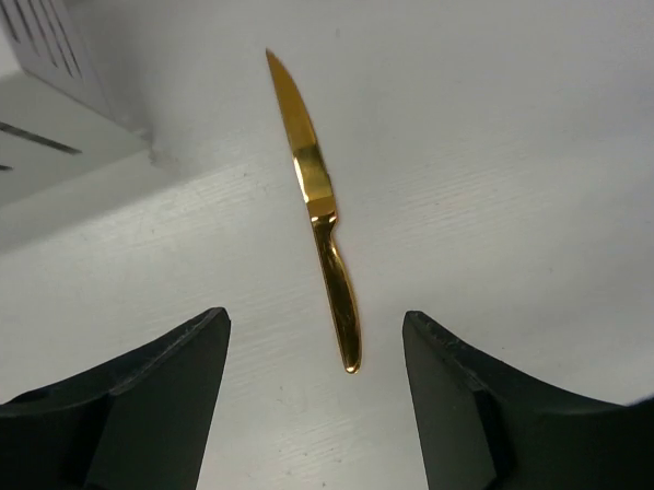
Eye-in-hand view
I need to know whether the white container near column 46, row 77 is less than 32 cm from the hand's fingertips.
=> yes
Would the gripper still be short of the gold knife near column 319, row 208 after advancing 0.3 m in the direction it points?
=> no
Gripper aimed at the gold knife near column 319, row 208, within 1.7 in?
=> no
